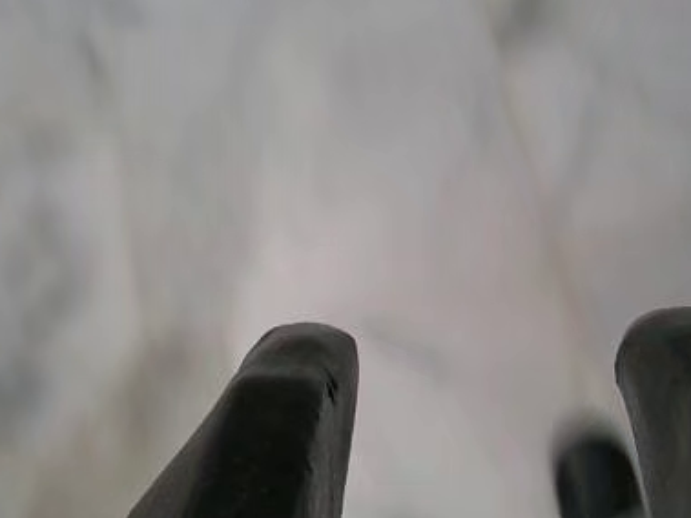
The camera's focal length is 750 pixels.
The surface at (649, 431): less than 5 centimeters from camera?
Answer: nope
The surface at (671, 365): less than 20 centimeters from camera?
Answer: yep
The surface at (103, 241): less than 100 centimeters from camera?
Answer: yep
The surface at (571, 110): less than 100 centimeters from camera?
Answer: yep
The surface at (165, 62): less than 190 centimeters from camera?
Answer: yep
